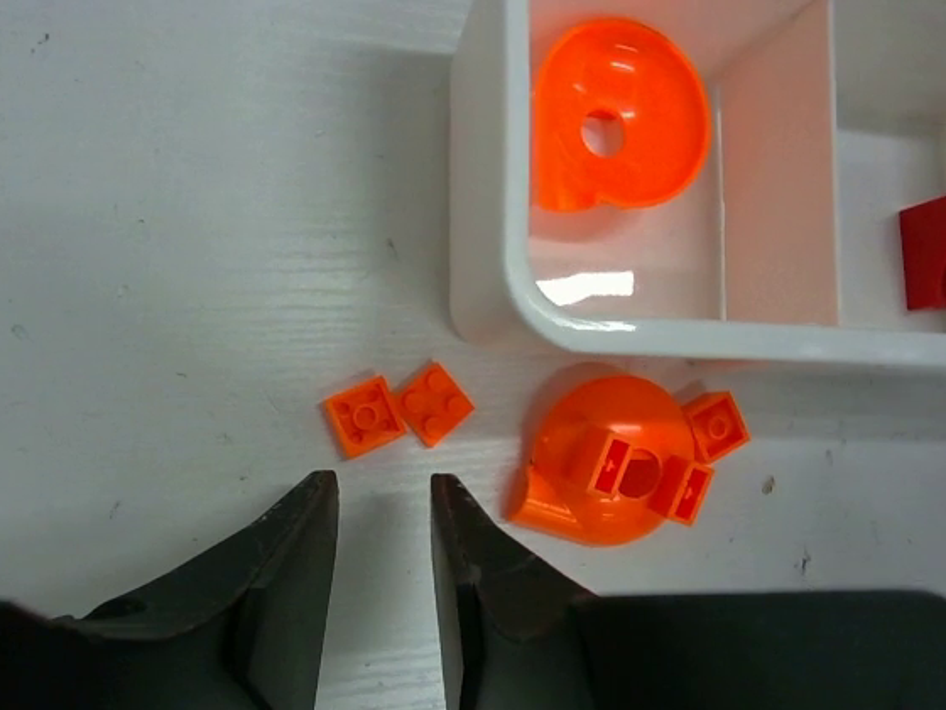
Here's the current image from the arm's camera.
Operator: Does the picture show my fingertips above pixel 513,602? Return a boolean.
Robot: true
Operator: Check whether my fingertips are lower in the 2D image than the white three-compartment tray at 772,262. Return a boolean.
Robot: true
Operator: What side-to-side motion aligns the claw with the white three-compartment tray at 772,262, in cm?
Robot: right: 9.7 cm
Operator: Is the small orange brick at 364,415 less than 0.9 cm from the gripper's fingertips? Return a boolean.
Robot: false
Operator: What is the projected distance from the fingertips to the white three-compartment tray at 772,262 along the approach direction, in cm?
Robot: 5.5 cm
